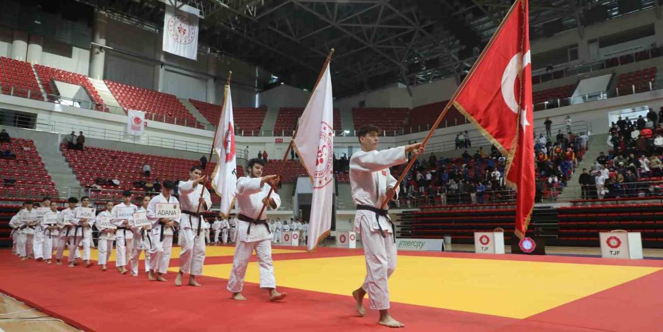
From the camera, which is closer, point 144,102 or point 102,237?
point 102,237

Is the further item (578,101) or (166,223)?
(578,101)

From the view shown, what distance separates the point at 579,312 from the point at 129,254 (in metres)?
9.30

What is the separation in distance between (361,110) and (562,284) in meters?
28.9

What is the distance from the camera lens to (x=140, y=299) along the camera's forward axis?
497 cm

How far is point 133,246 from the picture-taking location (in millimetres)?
7832

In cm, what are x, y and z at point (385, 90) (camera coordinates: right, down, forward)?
(472, -664, 3534)

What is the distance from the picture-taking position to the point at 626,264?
8.48 m

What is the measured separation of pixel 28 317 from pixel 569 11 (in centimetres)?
2927

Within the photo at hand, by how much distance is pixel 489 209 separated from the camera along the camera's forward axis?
59.2ft

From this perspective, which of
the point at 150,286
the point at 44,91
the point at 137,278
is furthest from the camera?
the point at 44,91

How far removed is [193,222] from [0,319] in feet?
9.19

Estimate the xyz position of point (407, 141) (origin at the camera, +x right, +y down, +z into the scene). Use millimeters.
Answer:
(5666, -1837, 29969)

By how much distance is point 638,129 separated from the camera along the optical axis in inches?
690

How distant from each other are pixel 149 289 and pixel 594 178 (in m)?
16.6

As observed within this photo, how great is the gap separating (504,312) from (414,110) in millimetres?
30151

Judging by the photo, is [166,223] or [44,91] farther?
[44,91]

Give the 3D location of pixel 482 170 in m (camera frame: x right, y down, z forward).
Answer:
(8.00, 0.26, 21.27)

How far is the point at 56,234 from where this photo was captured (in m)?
10.7

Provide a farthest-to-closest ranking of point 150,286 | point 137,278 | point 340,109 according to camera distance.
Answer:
point 340,109 → point 137,278 → point 150,286

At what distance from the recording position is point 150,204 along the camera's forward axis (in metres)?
7.04

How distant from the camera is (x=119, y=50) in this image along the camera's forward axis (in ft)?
92.7

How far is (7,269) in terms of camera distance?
27.7 feet
